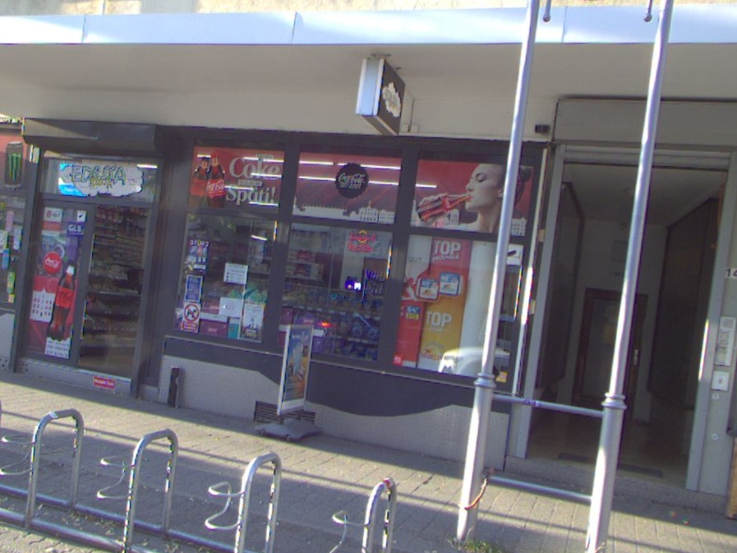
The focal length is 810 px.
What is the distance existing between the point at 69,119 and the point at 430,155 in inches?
190

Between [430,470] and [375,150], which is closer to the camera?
[430,470]

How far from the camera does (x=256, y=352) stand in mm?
9282

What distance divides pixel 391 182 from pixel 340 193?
22.8 inches

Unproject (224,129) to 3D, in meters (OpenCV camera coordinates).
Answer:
(-1.73, -1.68, 9.60)

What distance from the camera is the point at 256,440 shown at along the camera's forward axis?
27.0ft

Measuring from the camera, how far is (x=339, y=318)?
416 inches

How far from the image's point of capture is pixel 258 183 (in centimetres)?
940

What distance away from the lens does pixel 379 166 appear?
8.99 meters

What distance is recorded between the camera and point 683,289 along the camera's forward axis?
1157cm

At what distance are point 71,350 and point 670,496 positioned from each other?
277 inches

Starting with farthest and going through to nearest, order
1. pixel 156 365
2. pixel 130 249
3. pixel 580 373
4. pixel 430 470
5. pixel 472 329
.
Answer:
pixel 130 249, pixel 580 373, pixel 156 365, pixel 472 329, pixel 430 470

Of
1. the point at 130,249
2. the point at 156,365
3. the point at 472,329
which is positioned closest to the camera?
the point at 472,329

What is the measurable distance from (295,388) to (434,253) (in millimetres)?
2053

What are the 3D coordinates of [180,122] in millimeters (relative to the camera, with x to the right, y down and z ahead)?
(-2305, -1799, 9781)

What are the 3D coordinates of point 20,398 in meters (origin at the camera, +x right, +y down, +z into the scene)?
(-3.89, 1.30, 8.64)

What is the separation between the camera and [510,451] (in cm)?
843

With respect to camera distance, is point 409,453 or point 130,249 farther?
point 130,249

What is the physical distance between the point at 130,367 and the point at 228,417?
8.62 ft

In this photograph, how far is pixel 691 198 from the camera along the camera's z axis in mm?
10596

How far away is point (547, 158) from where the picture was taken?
846cm

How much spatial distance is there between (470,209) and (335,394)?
2422 mm

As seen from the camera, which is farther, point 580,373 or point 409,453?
point 580,373
